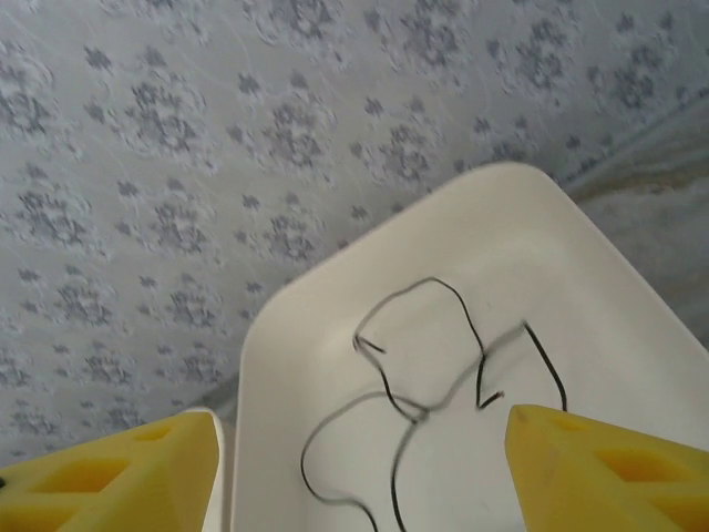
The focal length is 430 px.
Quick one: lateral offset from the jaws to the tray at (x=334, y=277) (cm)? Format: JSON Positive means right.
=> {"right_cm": -1.8}
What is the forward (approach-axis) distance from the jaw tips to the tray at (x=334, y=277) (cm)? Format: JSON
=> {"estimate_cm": 23.9}
